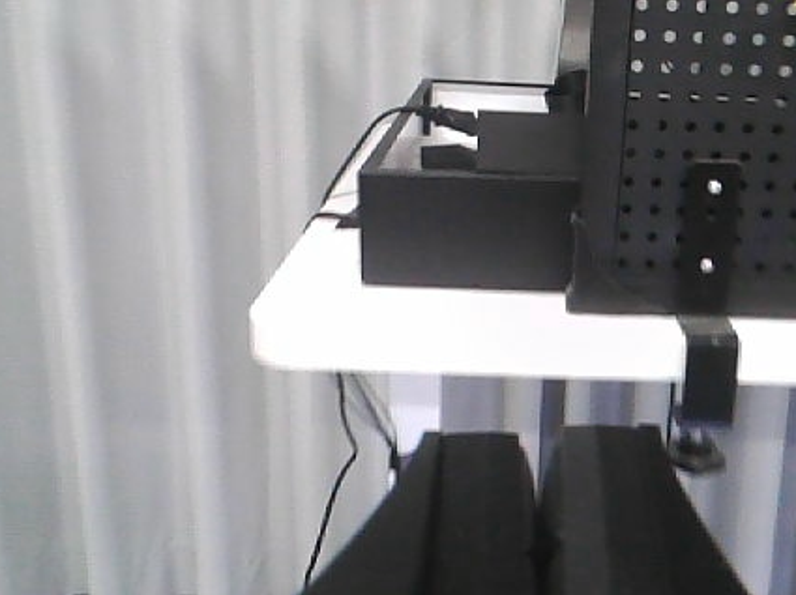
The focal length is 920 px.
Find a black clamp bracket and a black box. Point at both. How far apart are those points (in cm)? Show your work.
Black clamp bracket: pixel (712, 180), depth ~ 50.6 cm
Black box: pixel (478, 221), depth ~ 54.6 cm
Difference across the image ~ 13.3 cm
Depth difference = 54.6 - 50.6 = 4.0 cm
Distance = sqrt(difference across the image**2 + depth difference**2) = sqrt(13.3**2 + 4.0**2) = 13.9 cm
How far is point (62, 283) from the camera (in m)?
1.240
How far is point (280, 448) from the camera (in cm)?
137.2
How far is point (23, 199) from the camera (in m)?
1.280
